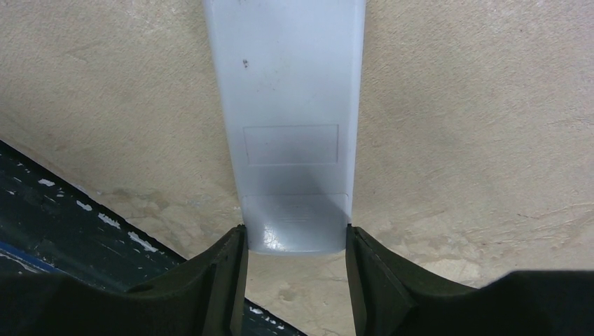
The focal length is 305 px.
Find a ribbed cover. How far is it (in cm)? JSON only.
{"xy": [294, 222], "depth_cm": 14.1}
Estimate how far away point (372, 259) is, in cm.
9.4
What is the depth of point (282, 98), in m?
0.11
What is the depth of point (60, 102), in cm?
13.4
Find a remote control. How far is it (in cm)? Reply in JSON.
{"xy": [291, 105], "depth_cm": 11.3}
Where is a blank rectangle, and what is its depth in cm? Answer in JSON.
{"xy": [291, 145], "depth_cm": 12.2}
